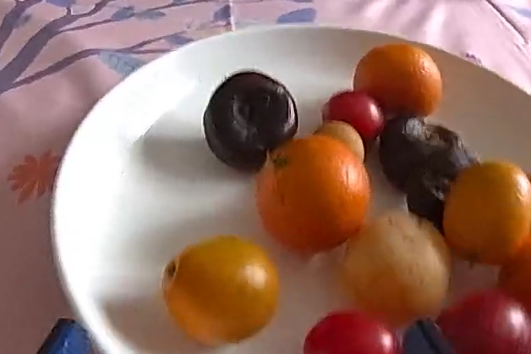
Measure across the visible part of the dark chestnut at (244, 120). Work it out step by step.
True span ≈ 4.4 cm
Opposite edges: (212, 151), (282, 85)
Span in the image = √((282 − 212)² + (151 − 85)²) = 96 px
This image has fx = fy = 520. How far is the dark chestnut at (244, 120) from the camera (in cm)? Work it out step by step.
Distance from the camera = focal length × true span ÷ span in the image = 520 × 4.4 ÷ 96 = 23.8 cm
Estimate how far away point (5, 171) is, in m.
0.249
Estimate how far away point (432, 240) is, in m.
0.180
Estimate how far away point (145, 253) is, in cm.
20.4
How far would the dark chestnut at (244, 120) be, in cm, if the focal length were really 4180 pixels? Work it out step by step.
Distance from the camera = focal length × true span ÷ span in the image = 4180 × 4.4 ÷ 96 = 191.6 cm
